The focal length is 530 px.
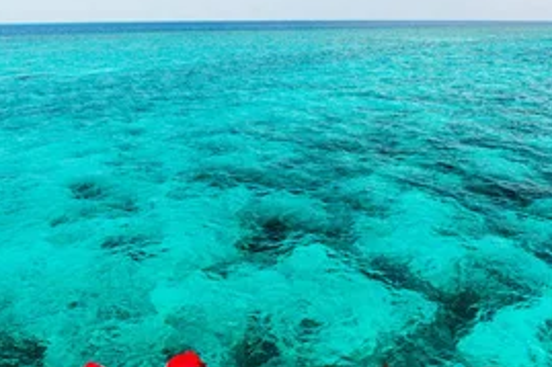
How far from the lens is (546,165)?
25564 millimetres

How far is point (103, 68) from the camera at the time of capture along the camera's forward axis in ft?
246

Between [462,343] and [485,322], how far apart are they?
1146 millimetres

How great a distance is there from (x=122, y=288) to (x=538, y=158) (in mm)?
21442

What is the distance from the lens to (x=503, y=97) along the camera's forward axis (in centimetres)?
4508

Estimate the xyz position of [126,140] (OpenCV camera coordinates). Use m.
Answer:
(-8.67, -2.38, 34.67)

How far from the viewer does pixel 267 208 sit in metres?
22.3

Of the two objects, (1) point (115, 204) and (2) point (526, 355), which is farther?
(1) point (115, 204)

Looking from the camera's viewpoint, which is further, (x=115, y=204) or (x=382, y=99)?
(x=382, y=99)

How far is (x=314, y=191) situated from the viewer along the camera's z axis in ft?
78.0

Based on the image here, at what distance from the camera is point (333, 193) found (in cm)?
2339

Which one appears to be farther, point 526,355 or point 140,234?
point 140,234

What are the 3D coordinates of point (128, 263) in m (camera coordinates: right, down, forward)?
(-4.71, 2.73, 18.41)

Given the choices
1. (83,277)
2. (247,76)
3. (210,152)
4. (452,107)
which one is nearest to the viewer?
(83,277)

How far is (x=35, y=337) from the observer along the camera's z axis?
1481cm

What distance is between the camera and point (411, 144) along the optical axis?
30747 millimetres

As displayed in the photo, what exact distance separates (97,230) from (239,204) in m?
5.46

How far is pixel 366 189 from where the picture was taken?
2361 cm

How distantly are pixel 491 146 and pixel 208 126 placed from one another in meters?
18.9

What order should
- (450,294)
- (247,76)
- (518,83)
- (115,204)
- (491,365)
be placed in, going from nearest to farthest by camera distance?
(491,365) < (450,294) < (115,204) < (518,83) < (247,76)

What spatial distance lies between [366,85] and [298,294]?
41.8 metres

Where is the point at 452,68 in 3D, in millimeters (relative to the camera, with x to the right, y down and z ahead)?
(23141, -14814, 68148)

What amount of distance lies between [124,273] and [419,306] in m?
9.44
